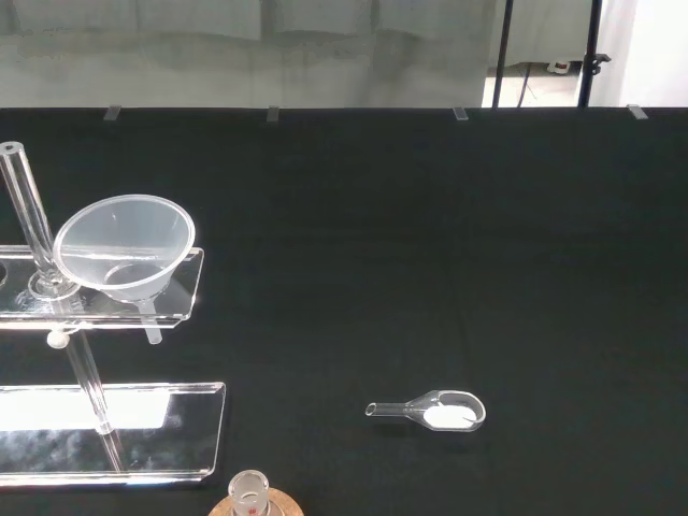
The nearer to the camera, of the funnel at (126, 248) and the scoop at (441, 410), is the funnel.
